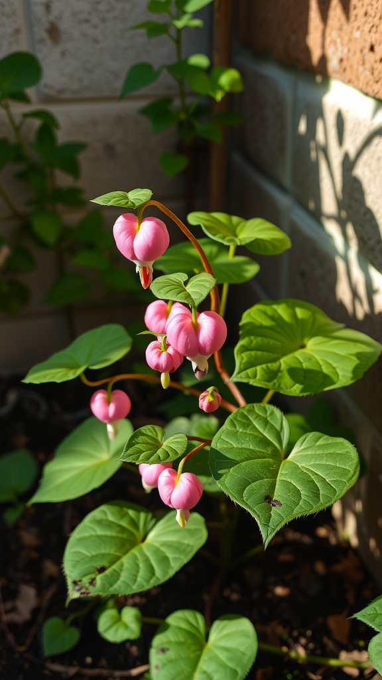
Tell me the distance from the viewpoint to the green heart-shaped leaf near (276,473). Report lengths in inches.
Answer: 19.0in
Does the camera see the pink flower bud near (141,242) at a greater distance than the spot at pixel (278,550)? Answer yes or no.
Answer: no
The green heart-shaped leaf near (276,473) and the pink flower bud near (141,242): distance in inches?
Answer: 5.2in
